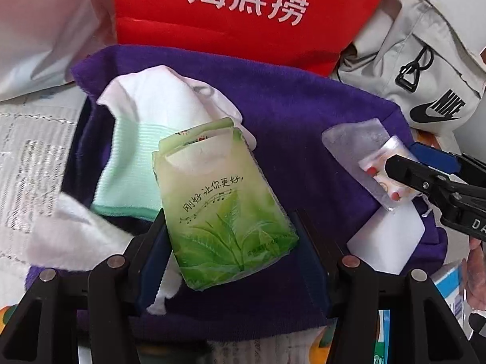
> What width must the gripper clear to close on the small green tissue packet, in cm? Just the number.
4.9
> Estimate the distance from the camera to the small green tissue packet. Use cm. Just the number.
10.0
> From this vantage point, how far off is the purple terry towel, in cm? Just the number.
23.3
